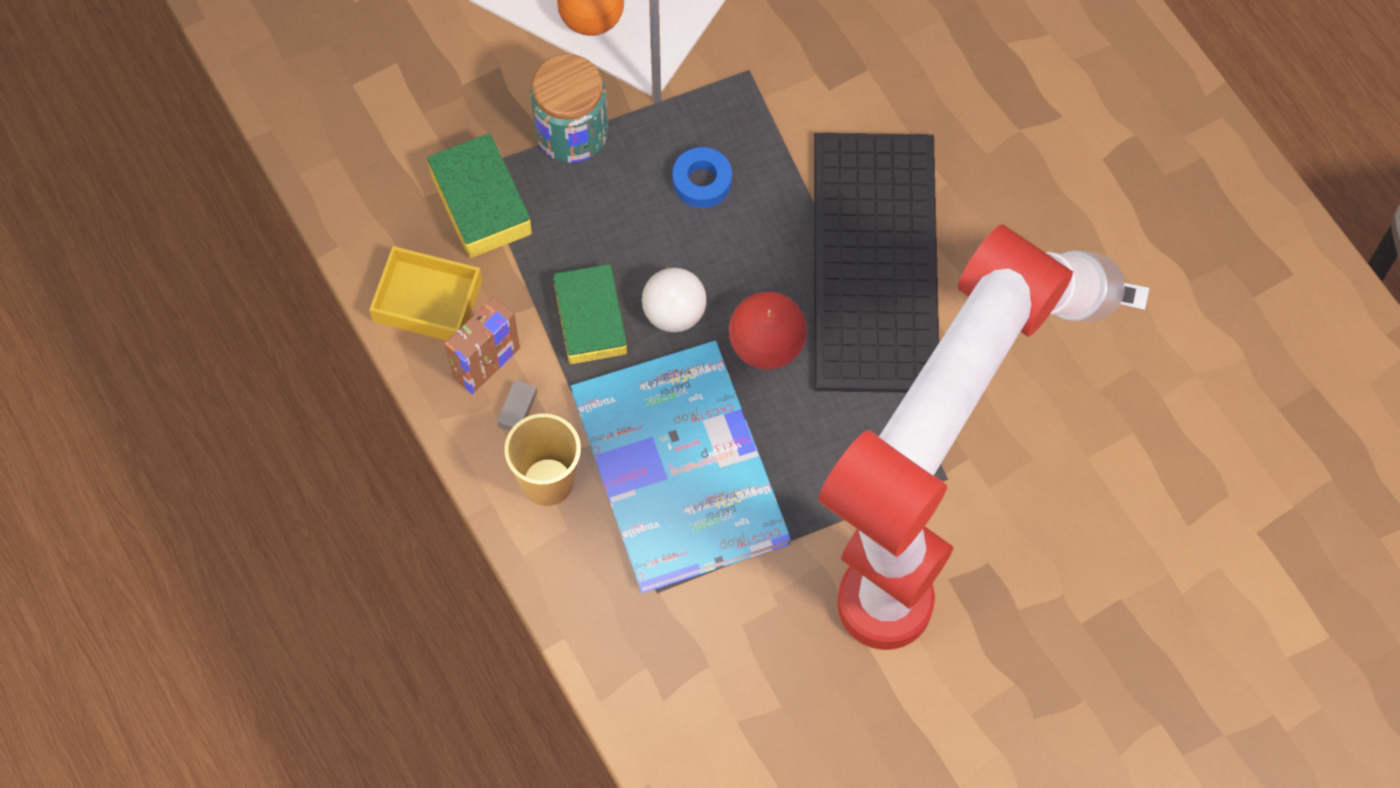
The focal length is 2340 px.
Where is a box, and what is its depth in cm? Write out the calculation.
Pixel: (483, 345)
Edge pixels: (452, 374), (514, 315)
Span in the image = √((514 − 452)² + (374 − 315)²) = 86 px
Physical span ≈ 9.1 cm
Depth = focal length × physical span ÷ span in the image = 2340 × 9.1 ÷ 86 = 247.6 cm
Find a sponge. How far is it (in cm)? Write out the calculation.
Pixel: (479, 195)
Edge pixels: (457, 145), (502, 245)
Span in the image = √((502 − 457)² + (245 − 145)²) = 110 px
Physical span ≈ 12.1 cm
Depth = focal length × physical span ÷ span in the image = 2340 × 12.1 ÷ 110 = 257.4 cm
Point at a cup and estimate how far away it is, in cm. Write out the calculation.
Pixel: (543, 457)
Edge pixels: (542, 414), (542, 505)
Span in the image = 505 − 414 = 91 px
Physical span ≈ 9.2 cm
Depth = focal length × physical span ÷ span in the image = 2340 × 9.2 ÷ 91 = 236.6 cm
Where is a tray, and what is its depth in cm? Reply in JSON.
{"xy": [425, 294], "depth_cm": 247.0}
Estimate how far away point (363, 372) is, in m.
3.287
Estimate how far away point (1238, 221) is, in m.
2.510
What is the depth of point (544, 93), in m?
2.446
